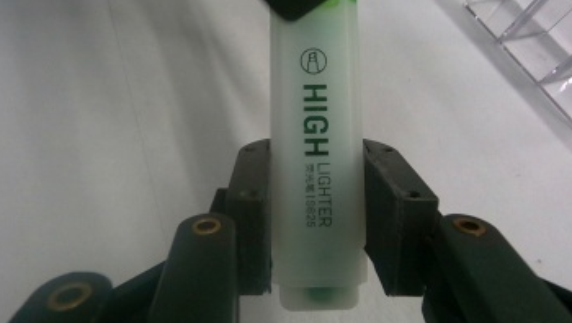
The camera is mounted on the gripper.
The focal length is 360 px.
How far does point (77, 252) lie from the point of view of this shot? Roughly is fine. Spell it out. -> twelve centimetres
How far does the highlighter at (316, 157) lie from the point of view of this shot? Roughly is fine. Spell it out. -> nine centimetres
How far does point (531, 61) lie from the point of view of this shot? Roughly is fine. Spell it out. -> twenty-four centimetres
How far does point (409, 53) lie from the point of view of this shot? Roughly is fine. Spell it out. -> twenty-two centimetres
